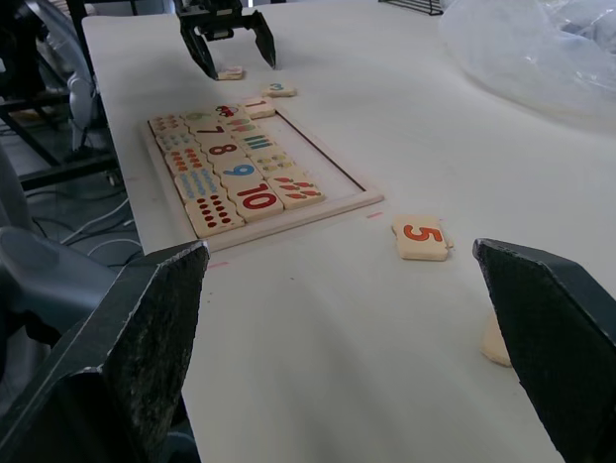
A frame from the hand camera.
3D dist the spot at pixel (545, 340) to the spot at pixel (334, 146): 10.4 in.
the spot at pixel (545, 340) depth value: 2.9 in.
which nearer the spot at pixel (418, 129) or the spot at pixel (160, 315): The spot at pixel (160, 315).
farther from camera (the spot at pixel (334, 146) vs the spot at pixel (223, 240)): The spot at pixel (334, 146).
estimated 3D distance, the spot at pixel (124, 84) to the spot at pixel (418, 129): 13.0 in.
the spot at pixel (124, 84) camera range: 17.1 in.
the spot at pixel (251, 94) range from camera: 16.1 in.
